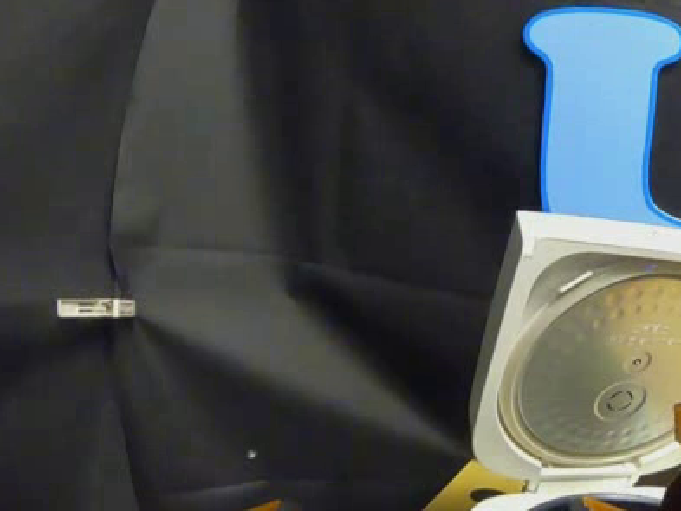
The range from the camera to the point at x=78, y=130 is 23.0 inches.
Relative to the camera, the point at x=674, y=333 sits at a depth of 13.8 inches.
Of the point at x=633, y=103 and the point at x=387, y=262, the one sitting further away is the point at x=387, y=262.
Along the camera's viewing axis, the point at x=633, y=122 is 18.7 inches out.
